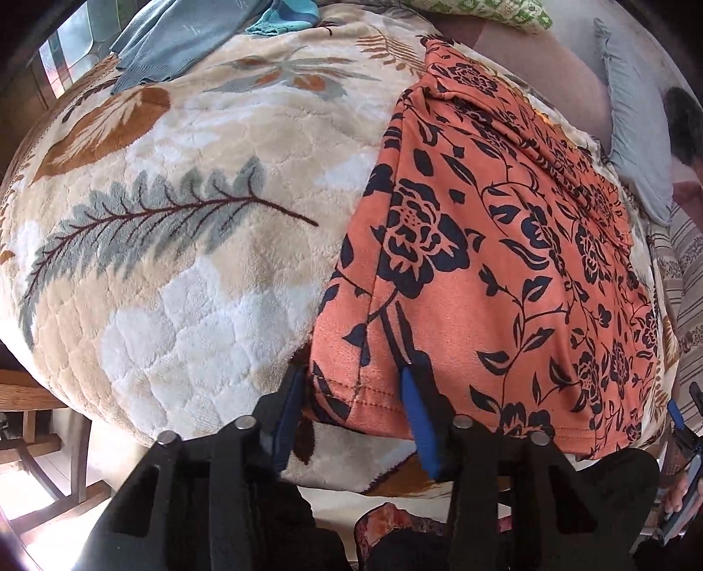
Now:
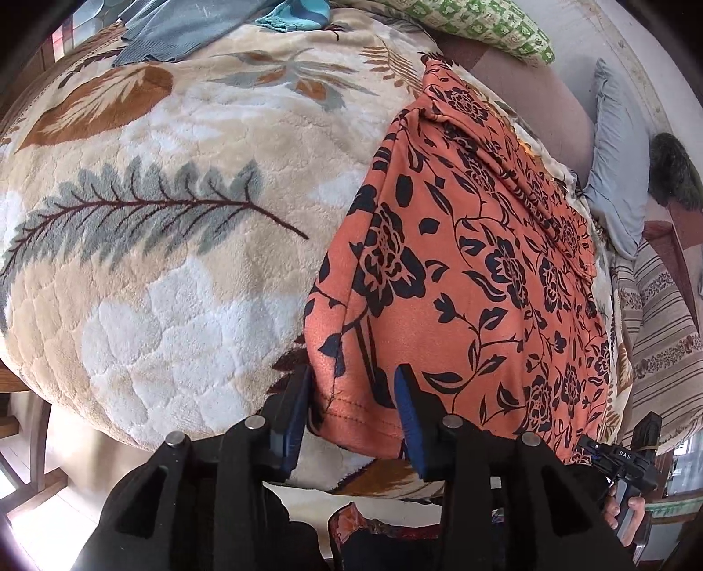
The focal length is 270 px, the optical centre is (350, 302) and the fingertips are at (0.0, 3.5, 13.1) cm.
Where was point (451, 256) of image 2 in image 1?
[484, 226]
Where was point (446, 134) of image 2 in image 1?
[457, 108]
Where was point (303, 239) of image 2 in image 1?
[312, 226]
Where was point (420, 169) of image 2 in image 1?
[435, 142]
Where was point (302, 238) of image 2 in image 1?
[311, 225]
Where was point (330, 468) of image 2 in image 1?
[361, 467]
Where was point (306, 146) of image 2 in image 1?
[307, 136]
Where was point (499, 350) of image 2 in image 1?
[545, 322]
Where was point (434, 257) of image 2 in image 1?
[470, 226]
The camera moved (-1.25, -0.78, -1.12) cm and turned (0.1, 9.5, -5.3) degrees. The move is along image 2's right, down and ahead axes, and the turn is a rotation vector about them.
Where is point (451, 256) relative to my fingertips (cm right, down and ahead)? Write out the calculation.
Same point in image 1: (484, 226)
Lens distortion: too large to triangulate
Estimated depth ≈ 18.3 cm
Right of the camera ≈ 7.3 cm
Down from the camera ≈ -3.3 cm
Offset = (right, down, depth) - fingertips = (7.3, -3.3, 18.3) - (0.0, 3.5, 13.1) = (7.3, -6.8, 5.2) cm
Would the fingertips close on that exact spot? no
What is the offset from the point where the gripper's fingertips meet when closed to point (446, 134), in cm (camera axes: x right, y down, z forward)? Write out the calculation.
Same point in image 1: (457, 108)
Lens distortion: too large to triangulate
Estimated depth ≈ 24.0 cm
Right of the camera ≈ 10.5 cm
Down from the camera ≈ -18.4 cm
Offset = (right, down, depth) - fingertips = (10.5, -18.4, 24.0) - (0.0, 3.5, 13.1) = (10.5, -21.9, 10.9) cm
Would the fingertips close on that exact spot? no
